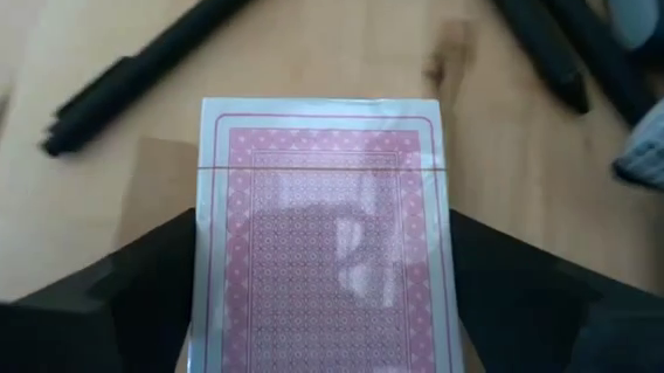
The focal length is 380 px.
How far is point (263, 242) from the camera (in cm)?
9.2
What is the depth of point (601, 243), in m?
0.11
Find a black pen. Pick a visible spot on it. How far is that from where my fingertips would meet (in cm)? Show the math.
Where the fingertips would meet: pixel (324, 227), depth ≈ 10.9 cm
Black pen: pixel (527, 18), depth ≈ 12.5 cm
Forward = object depth − fingertip depth = 12.5 − 10.9 = 1.6 cm
Right of the fingertips ≈ 6.9 cm
Down from the fingertips ≈ -6.6 cm
Total distance = √(forward² + right² + down²) = √(1.6² + 6.9² + (-6.6)²) = 9.7 cm
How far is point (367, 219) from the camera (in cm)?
9.4
